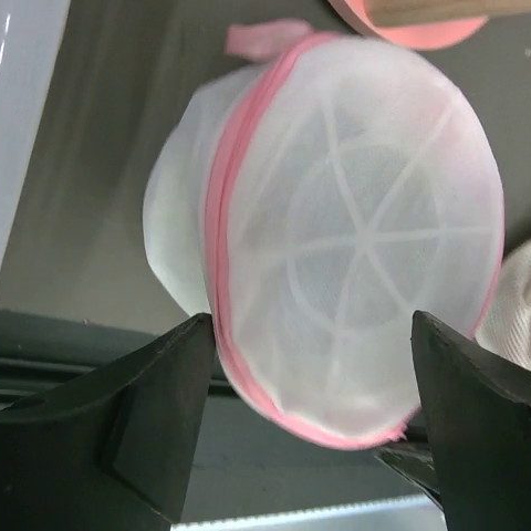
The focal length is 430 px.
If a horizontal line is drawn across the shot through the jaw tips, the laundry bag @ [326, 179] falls above it.
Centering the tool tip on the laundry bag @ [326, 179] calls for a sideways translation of 6 millimetres to the right.
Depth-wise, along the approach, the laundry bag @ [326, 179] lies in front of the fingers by 56 millimetres.
